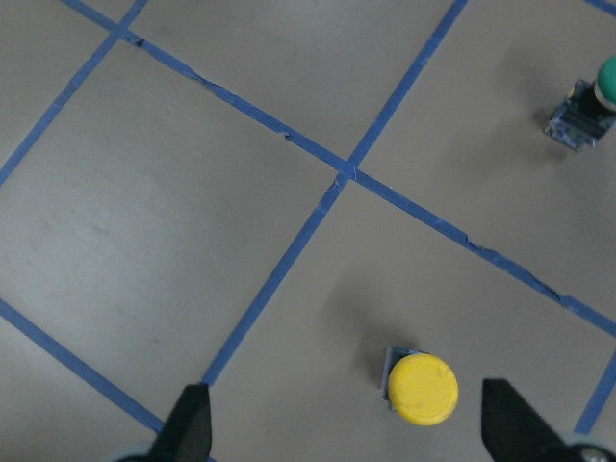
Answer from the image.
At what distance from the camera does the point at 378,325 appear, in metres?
~0.338 m
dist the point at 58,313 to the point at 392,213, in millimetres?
~277 mm
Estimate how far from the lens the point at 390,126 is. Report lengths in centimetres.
~36.3 cm
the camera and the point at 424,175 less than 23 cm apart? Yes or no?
no
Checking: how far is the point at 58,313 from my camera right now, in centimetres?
~35.5 cm
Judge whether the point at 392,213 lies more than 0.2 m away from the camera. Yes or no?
yes
